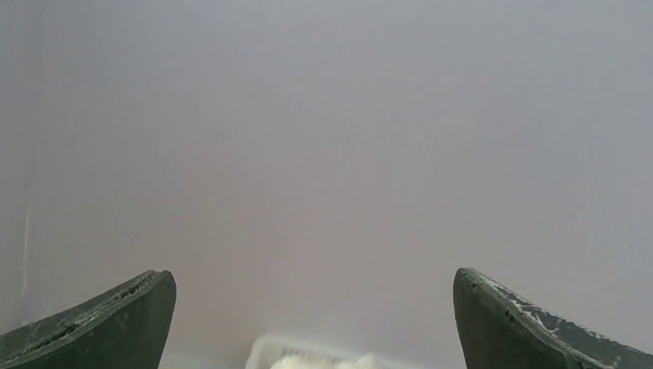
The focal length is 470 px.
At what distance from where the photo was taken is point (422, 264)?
69.6 cm

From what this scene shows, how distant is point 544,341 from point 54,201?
71.4cm

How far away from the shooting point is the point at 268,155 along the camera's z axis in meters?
0.627

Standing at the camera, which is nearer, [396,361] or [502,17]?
[502,17]

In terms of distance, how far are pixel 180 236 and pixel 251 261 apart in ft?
0.355

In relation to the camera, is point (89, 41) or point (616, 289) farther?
point (616, 289)

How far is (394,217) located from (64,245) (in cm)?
48.7

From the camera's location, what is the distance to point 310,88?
1.931 feet

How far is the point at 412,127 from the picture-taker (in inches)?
23.94

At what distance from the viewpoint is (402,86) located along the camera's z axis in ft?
1.922

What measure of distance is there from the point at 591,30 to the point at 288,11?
1.187 feet

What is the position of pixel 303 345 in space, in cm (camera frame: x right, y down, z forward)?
(-3.7, 26.4, 75.6)

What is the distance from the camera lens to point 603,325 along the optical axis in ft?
2.448

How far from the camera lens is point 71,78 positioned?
1.934 ft

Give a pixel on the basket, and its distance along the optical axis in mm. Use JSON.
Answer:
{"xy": [265, 354], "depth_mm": 728}

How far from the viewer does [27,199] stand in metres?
0.656

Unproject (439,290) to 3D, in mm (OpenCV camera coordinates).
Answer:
(175, 164, 716)

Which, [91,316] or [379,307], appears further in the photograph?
[379,307]
